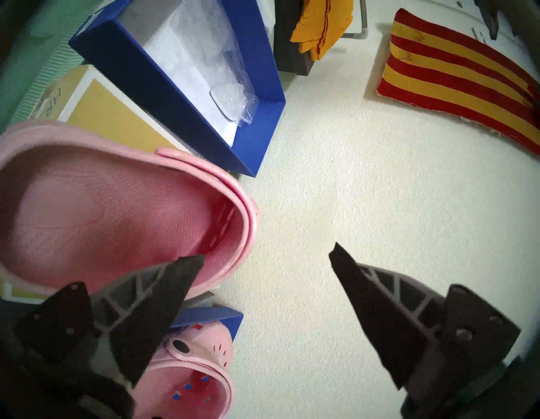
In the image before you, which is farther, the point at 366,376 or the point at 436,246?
the point at 436,246

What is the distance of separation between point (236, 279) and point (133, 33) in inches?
15.11

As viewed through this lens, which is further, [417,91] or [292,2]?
[417,91]

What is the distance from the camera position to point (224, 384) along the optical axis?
17.4cm

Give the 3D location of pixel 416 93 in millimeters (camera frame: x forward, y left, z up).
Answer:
(379, -316, 238)

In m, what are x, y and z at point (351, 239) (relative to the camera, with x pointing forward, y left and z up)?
(0.343, -0.144, -0.058)

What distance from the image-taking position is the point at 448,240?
0.29m

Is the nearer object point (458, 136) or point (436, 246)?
point (436, 246)

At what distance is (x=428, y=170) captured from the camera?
0.34m

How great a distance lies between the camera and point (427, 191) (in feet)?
1.07

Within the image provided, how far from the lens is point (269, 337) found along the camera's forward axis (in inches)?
13.03

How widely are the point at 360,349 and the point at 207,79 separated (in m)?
0.48

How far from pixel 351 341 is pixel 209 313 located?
222 mm

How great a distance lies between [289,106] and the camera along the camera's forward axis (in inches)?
18.35

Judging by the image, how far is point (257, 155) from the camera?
1.209 ft

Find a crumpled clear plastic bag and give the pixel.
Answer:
[231, 99]

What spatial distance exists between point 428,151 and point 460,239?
168 mm

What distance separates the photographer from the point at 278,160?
430 mm
